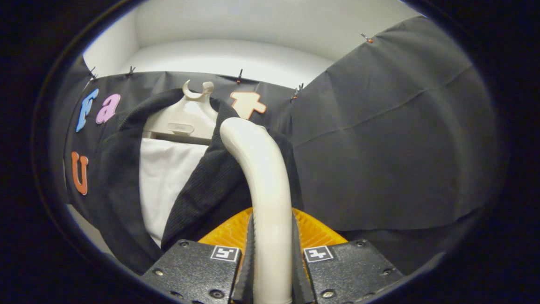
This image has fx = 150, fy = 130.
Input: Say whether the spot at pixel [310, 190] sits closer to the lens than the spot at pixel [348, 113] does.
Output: no
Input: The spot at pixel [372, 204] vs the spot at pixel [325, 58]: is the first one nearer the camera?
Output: yes
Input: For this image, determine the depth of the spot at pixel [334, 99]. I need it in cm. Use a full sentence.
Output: The picture puts the spot at pixel [334, 99] at a depth of 51.5cm.
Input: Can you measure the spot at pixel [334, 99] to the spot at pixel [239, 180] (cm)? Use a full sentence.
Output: The estimated distance from the spot at pixel [239, 180] to the spot at pixel [334, 99] is 50.7cm.
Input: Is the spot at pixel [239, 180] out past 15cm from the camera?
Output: yes
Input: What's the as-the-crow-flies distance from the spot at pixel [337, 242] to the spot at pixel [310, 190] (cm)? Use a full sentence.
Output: distance from the spot at pixel [337, 242] to the spot at pixel [310, 190] is roughly 52.8cm
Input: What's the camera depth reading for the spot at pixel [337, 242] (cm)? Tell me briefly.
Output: The depth of the spot at pixel [337, 242] is 7.2cm.
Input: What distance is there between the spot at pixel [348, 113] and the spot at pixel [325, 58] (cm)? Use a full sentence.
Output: The distance from the spot at pixel [348, 113] to the spot at pixel [325, 58] is 170.1cm.
